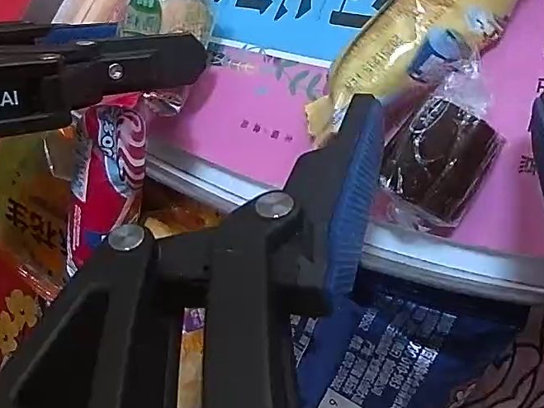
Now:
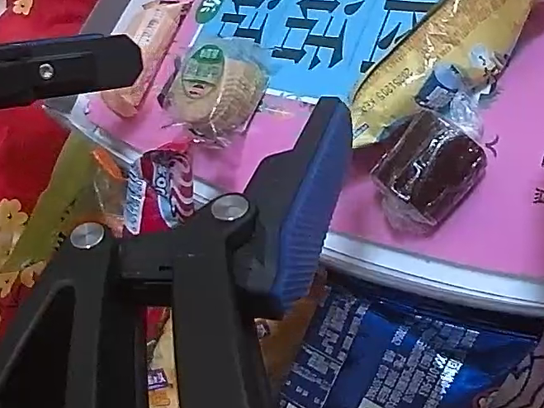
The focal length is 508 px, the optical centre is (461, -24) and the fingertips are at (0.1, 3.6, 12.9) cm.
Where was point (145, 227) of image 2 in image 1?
[92, 192]
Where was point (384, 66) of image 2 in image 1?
[370, 33]
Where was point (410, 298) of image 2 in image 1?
[381, 277]
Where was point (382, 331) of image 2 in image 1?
[348, 314]
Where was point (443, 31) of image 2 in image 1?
out of view
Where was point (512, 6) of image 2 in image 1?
out of view
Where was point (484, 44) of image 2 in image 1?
[481, 5]
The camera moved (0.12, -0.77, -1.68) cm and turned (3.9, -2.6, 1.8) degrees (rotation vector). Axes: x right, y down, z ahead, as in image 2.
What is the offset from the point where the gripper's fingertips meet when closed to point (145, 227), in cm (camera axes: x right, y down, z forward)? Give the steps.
Same point in image 1: (92, 192)
Lens distortion: too large to triangulate
Depth ≈ 12.8 cm
Right of the camera ≈ -10.4 cm
Down from the camera ≈ 8.2 cm
From the fingertips = (right, down, depth) - fingertips = (-10.4, 8.2, 12.8) - (0.1, 3.6, 12.9) = (-10.5, 4.6, -0.1) cm
Is that point where the fingertips would close? no
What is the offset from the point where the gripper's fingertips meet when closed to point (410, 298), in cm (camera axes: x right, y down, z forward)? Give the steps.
Same point in image 1: (381, 277)
Lens distortion: too large to triangulate
Depth ≈ 13.0 cm
Right of the camera ≈ -1.5 cm
Down from the camera ≈ 9.7 cm
From the fingertips = (right, down, depth) - fingertips = (-1.5, 9.7, 13.0) - (0.1, 3.6, 12.9) = (-1.6, 6.1, 0.1) cm
Is that point where the fingertips would close? no
